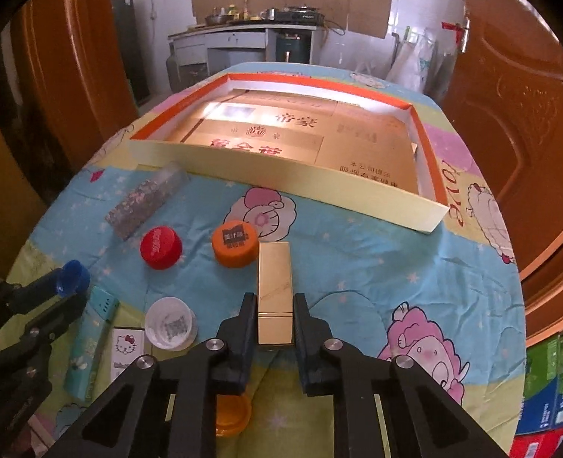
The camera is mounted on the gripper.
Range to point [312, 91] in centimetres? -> 30.8 cm.
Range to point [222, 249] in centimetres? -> 13.7 cm.
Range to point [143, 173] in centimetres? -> 20.3 cm.
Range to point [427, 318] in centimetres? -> 12.0 cm.
